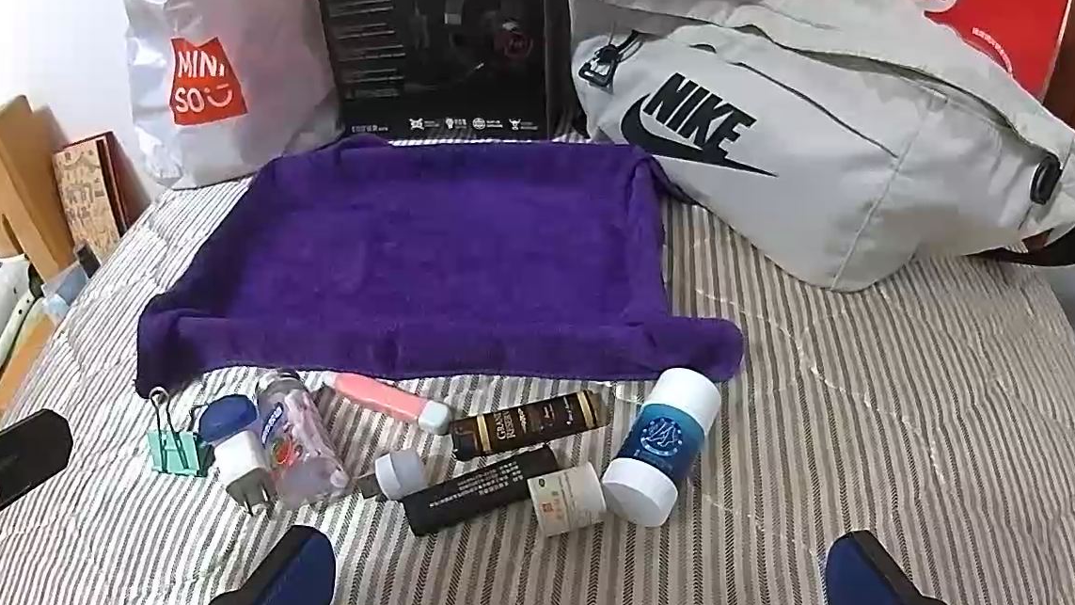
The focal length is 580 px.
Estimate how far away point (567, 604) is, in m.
0.24
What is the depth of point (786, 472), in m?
0.29
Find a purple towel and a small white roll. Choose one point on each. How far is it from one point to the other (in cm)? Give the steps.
Purple towel: at (418, 262), depth ≈ 39.0 cm
Small white roll: at (566, 499), depth ≈ 25.2 cm
Offset in the image plane ≈ 16.9 cm
Depth offset = 39.0 - 25.2 = 13.8 cm
Total distance = sqrt(offset in the image plane^2 + depth offset^2) = sqrt(16.9^2 + 13.8^2) = 21.8 cm
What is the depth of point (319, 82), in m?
0.47
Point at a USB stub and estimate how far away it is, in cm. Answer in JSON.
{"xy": [393, 471], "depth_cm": 26.6}
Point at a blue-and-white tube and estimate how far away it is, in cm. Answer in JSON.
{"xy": [663, 446], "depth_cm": 26.1}
